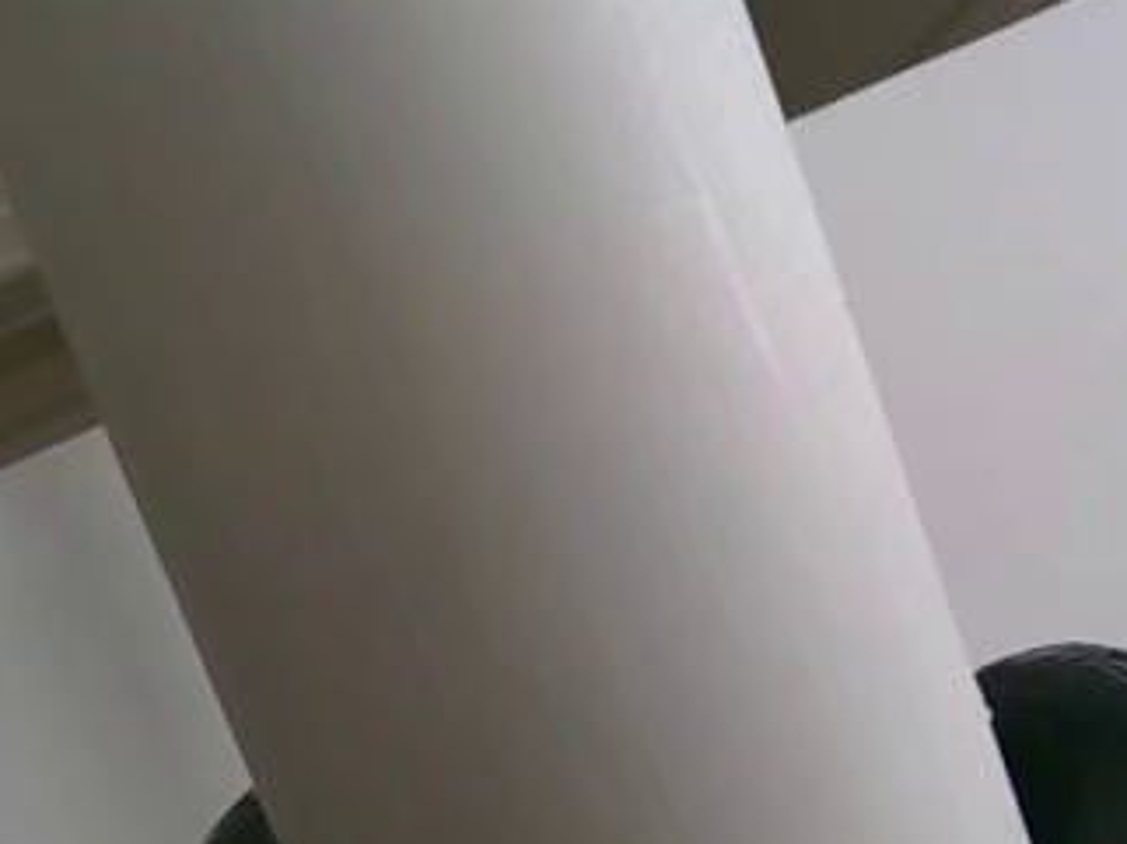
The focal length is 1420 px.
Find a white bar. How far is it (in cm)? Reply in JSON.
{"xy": [369, 82], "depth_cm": 5.6}
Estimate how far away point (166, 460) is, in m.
0.061
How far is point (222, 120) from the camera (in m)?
0.057
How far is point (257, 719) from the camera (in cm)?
6.3
